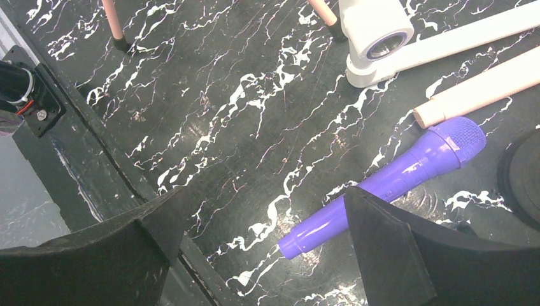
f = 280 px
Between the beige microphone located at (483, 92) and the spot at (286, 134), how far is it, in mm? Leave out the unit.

212

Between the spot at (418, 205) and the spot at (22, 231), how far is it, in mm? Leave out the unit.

596

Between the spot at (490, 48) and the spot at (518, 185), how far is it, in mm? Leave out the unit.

151

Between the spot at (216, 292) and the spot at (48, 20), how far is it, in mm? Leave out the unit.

575

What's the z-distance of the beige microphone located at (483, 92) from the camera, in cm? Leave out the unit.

27.4

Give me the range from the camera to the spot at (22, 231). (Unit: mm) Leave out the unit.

452

